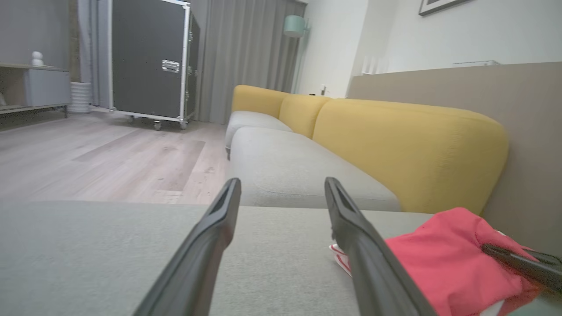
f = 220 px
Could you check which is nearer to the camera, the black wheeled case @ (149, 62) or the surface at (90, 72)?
the black wheeled case @ (149, 62)
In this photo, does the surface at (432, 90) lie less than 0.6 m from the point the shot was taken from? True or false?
false
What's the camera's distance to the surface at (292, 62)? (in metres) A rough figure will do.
3.6 m
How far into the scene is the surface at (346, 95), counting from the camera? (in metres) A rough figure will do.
1.9 m
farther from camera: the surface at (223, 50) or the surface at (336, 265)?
the surface at (223, 50)
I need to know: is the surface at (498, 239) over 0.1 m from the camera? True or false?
true
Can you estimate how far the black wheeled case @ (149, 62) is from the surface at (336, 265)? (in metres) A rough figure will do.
2.6 m
